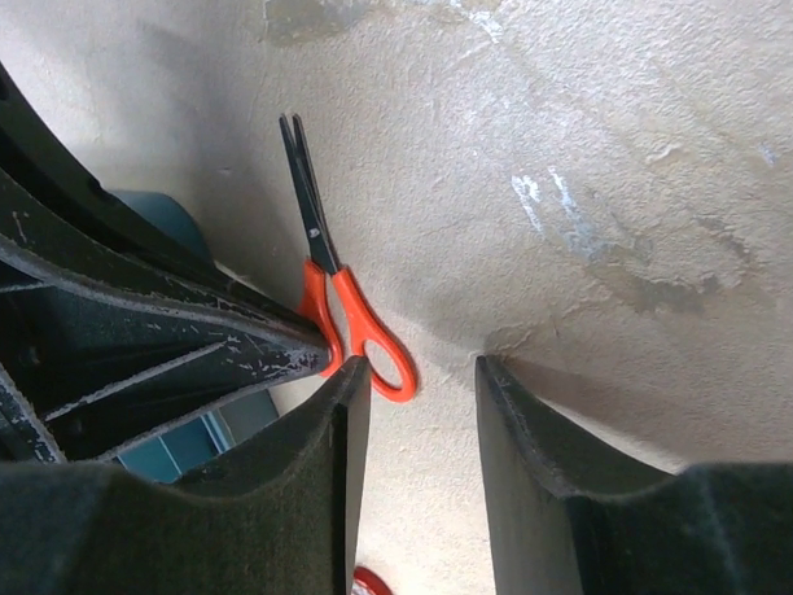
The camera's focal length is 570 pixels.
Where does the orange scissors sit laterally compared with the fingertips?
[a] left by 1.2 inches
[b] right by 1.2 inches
a
